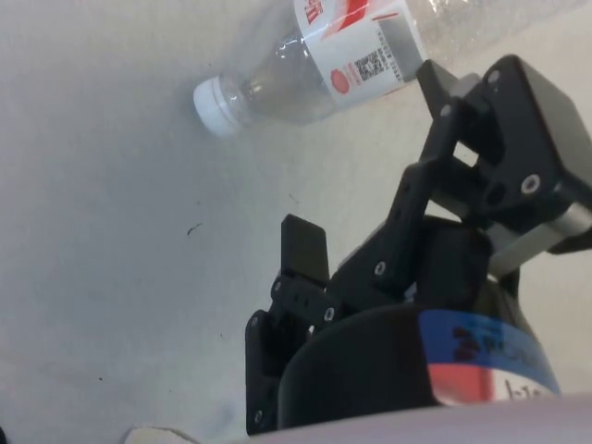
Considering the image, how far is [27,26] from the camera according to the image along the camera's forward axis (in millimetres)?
317

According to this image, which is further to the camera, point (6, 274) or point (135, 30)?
point (6, 274)

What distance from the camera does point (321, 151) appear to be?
37.6 cm

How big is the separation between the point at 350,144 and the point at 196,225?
12.9 centimetres

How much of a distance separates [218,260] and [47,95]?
0.168 m

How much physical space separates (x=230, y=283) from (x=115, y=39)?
0.209 metres

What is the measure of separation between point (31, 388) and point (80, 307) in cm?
13.6

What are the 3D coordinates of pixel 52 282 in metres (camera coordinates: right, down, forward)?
(-0.195, 0.040, 0.451)

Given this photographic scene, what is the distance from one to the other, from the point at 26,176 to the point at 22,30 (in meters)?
0.104

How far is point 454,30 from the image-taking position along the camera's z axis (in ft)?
1.065

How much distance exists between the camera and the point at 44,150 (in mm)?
370

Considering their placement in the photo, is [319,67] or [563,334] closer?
[319,67]

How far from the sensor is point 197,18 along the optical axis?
1.039 feet

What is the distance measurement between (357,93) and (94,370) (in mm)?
385

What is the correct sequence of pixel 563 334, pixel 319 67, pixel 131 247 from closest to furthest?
1. pixel 319 67
2. pixel 131 247
3. pixel 563 334

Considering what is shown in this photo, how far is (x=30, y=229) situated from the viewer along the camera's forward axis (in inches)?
16.32

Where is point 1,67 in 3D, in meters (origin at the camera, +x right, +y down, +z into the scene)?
(-0.174, -0.097, 0.332)

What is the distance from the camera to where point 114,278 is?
45.1 centimetres

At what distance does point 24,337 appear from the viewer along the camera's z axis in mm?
494

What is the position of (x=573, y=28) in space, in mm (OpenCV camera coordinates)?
(159, -118, 327)

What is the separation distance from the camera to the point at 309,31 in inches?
10.54

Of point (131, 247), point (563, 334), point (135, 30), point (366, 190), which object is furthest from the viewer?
point (563, 334)

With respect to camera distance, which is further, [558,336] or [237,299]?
[558,336]
